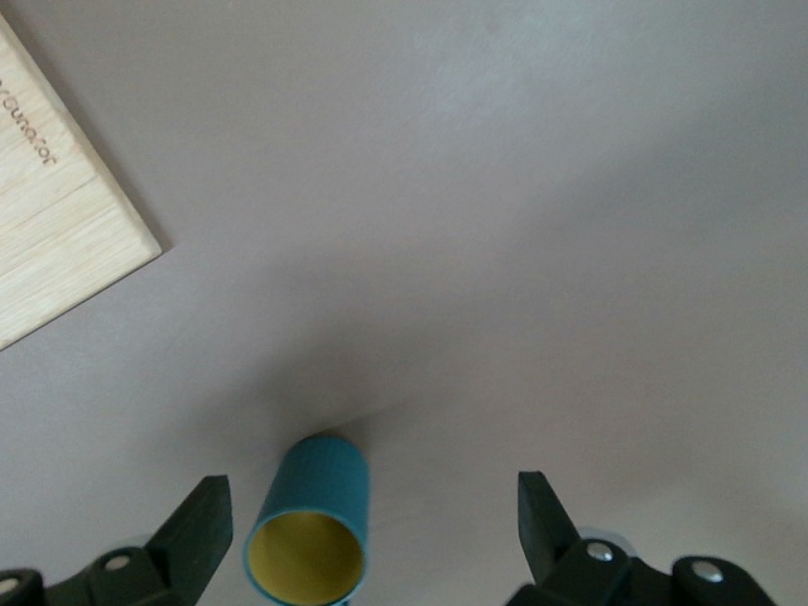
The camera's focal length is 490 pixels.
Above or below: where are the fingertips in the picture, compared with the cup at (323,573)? The fingertips appear above the cup at (323,573) in the picture.
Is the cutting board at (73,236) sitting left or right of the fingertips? Easy: left.
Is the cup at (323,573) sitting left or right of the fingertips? Easy: left.
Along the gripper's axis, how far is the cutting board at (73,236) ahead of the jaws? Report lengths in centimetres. 18.1cm from the fingertips.
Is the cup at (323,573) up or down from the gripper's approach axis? In the end effector's frame, the vertical direction toward the cup at (323,573) is down.
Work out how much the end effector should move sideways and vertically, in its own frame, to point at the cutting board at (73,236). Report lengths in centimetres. It's 21.6cm to the left and 8.6cm up in the gripper's frame.
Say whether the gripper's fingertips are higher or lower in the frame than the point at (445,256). In the frame, the gripper's fingertips appear lower than the point at (445,256).
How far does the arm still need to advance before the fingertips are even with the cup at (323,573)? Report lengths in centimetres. About 14.2cm, forward only.
